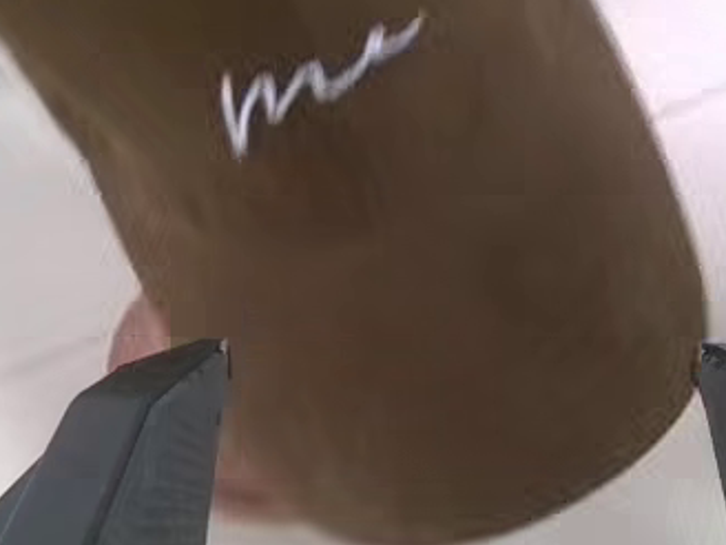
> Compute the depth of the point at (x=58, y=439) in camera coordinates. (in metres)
0.074 metres
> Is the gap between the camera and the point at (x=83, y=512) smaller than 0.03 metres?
No
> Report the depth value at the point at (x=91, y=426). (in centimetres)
7.5 centimetres
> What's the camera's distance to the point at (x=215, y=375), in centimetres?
10.2 centimetres
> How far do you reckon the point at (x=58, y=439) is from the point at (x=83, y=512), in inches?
0.4 inches
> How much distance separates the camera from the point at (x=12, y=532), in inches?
2.5 inches
